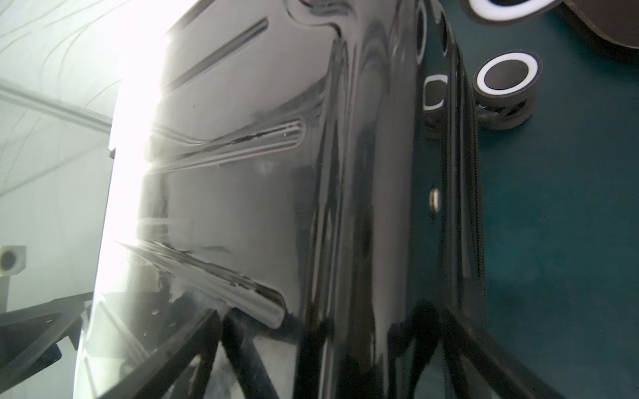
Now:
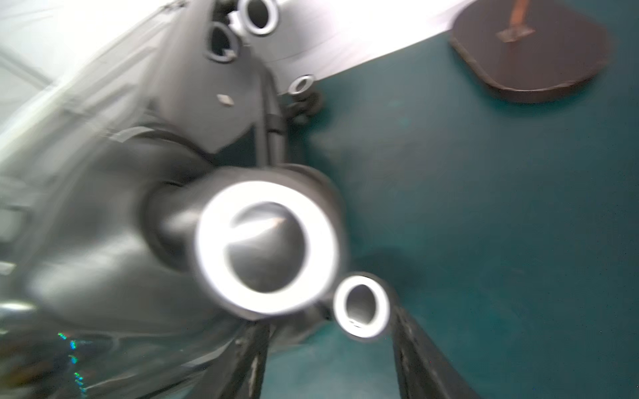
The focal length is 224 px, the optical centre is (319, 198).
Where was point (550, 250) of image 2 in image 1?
out of view
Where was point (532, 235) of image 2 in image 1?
out of view
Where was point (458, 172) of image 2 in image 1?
[556, 170]
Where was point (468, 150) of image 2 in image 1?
[568, 139]
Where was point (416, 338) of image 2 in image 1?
on the gripper
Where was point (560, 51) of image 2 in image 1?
out of view
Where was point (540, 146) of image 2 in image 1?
out of view
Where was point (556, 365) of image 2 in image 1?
out of view
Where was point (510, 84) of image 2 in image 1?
out of view
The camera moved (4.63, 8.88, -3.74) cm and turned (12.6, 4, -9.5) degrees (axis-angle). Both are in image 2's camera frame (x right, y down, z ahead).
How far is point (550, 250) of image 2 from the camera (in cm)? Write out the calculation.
Same point in image 1: out of view, so can't triangulate
Depth: about 19.6 cm
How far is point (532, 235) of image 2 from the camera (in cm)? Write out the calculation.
Same point in image 1: out of view, so can't triangulate
Depth: about 20.6 cm
